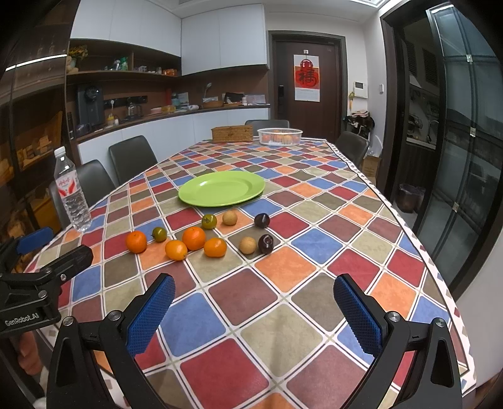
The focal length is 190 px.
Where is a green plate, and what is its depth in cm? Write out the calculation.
Pixel: (215, 189)
Edges: (179, 193), (264, 184)
Apparent size = sqrt((264 - 179)**2 + (193 - 184)**2) = 85 px
True size ~ 21.4 cm
Distance = focal length * true size / apparent size = 190 * 21.4 / 85 = 47.8 cm
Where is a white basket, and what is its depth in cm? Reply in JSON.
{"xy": [273, 137], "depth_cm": 94.4}
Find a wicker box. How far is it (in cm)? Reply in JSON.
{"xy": [240, 132], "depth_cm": 109.3}
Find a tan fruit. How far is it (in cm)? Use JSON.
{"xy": [247, 244], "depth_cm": 28.3}
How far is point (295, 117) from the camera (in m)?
2.279
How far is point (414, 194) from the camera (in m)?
1.581
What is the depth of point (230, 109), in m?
1.935
